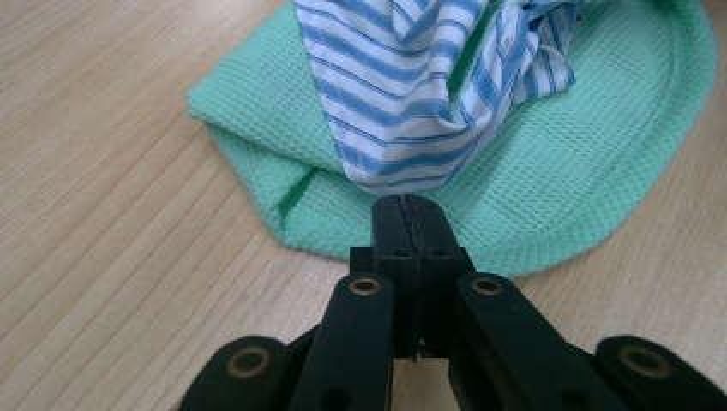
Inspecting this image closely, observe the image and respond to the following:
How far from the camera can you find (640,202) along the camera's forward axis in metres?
0.126

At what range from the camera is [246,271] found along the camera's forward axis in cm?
12.3

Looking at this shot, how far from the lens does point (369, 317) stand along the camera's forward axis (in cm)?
6.2

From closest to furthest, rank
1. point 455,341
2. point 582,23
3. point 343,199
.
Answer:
1. point 455,341
2. point 343,199
3. point 582,23

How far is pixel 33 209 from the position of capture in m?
0.133

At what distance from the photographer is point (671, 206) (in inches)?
4.93

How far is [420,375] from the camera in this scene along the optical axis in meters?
0.108

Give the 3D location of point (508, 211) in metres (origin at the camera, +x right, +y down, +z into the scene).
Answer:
(0.049, 0.002, 0.125)

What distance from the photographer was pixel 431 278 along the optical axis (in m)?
0.074

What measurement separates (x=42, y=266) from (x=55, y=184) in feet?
0.102

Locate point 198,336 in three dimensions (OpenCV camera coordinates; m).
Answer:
(-0.052, 0.041, 0.116)

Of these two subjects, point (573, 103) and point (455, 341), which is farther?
point (573, 103)

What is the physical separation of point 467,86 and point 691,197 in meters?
0.093

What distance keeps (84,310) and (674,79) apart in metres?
0.225

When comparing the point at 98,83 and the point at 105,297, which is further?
the point at 98,83

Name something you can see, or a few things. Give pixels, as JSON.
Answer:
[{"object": "blue-striped white cloth", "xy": [412, 95]}]

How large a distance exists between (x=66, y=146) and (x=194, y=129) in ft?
0.165

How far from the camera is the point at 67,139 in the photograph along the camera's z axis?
0.144 m
